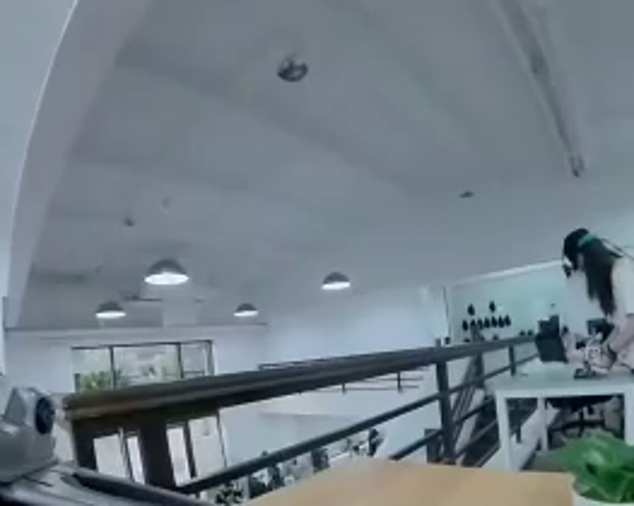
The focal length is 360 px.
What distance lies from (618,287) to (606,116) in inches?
136.70

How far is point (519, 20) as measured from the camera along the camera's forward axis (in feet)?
8.421

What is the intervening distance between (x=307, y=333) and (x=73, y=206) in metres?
4.170

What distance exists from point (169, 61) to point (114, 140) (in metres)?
1.319

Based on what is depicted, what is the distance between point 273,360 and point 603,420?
5379mm

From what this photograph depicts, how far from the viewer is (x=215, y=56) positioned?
3.233 m

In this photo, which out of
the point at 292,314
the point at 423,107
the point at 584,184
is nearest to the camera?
the point at 423,107

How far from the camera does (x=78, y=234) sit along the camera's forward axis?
17.065ft

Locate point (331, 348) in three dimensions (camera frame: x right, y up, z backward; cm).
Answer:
(23.4, -165.6, -623.2)

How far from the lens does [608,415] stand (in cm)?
268.5

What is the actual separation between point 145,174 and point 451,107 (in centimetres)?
377.1

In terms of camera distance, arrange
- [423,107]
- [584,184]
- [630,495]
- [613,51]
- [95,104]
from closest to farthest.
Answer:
[630,495], [613,51], [95,104], [423,107], [584,184]

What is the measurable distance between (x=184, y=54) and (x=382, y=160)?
112.38 inches

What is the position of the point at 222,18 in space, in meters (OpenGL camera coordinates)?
(-0.787, 1.924, -2.859)

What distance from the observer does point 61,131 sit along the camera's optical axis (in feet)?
5.032

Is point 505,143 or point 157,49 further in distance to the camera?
point 505,143

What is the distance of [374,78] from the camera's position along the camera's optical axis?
3607 millimetres

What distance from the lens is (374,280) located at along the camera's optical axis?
20.172ft

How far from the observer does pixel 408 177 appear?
5.477 meters

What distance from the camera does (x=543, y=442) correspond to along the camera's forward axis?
2287mm

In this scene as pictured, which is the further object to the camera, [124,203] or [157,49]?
[124,203]

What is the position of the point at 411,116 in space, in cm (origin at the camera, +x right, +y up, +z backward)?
(104.7, 161.6, -418.0)

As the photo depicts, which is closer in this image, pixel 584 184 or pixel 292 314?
pixel 584 184
